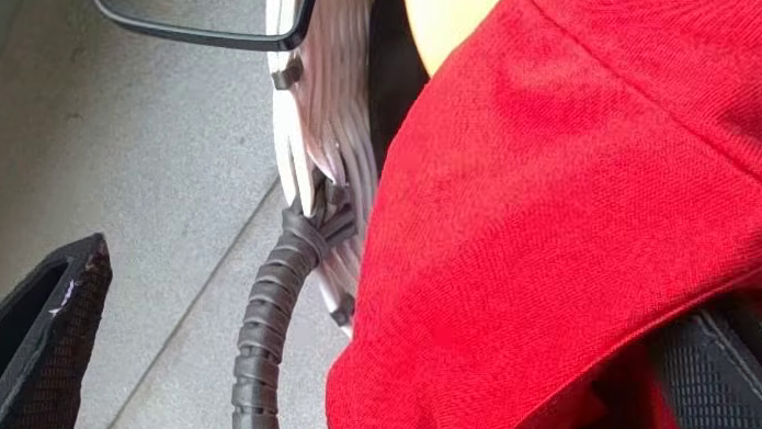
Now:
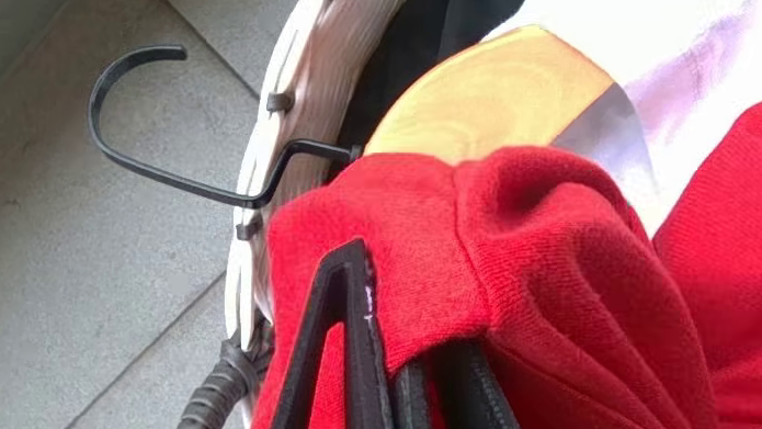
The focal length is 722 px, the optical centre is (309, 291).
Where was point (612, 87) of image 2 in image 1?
out of view
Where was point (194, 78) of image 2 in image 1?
out of view
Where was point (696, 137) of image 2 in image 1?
out of view
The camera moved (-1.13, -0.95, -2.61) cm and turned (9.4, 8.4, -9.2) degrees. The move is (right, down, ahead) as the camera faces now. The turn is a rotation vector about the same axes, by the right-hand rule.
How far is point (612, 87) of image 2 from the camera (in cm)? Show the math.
In image 1: out of view, so can't triangulate
Depth by eye ≈ 21.0 cm
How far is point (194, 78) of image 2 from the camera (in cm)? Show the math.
In image 1: out of view, so can't triangulate
Depth by eye ≈ 56.1 cm
